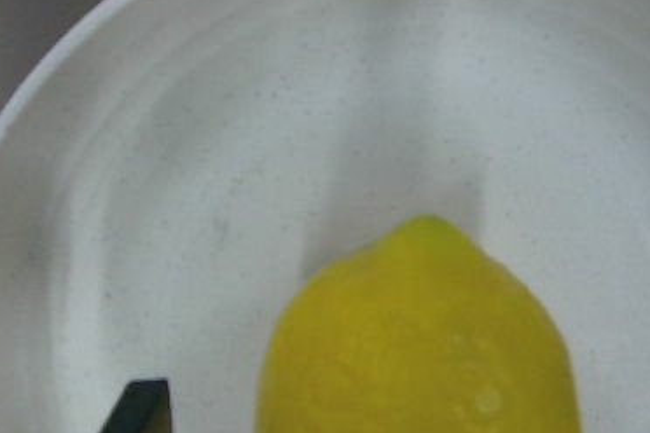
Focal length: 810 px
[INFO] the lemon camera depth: 12.5 centimetres
